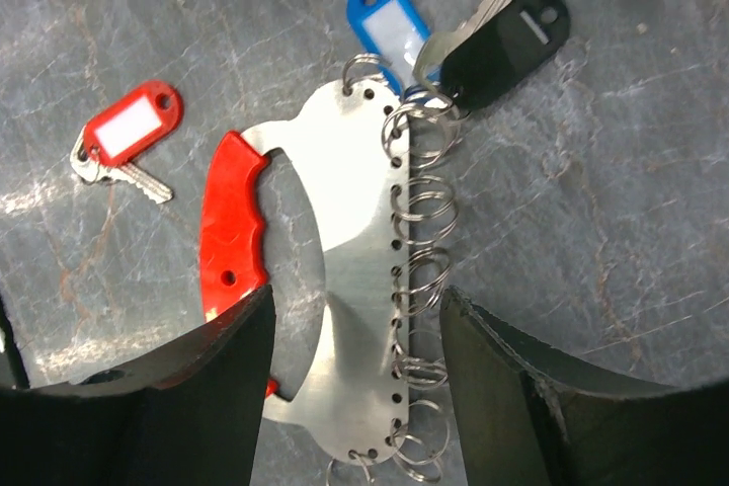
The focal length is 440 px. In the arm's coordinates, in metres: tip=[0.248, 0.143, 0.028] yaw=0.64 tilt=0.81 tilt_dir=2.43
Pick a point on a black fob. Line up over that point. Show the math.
Black fob: pixel (506, 42)
Going straight down, the gripper lands at: (370, 281)
Gap right in the picture ≈ 0.048 m
Gap up in the picture ≈ 0.085 m
Picture right, in the arm's axes = (cos(yaw), sin(yaw)) = (cos(0.64), sin(0.64)) = (0.802, 0.597)
Picture up, in the arm's axes = (-sin(yaw), cos(yaw)) = (-0.597, 0.802)
Move = gap right × picture right + gap up × picture up = 0.048 × (0.802, 0.597) + 0.085 × (-0.597, 0.802) = (-0.012, 0.097) m
New position = tip + move = (0.248, 0.143) + (-0.012, 0.097) = (0.236, 0.240) m
Distance to move = √((-0.012)² + 0.097²) = 0.098 m
Lined up before the move (within 0.02 m)? 0.098 ≥ 0.02, so no
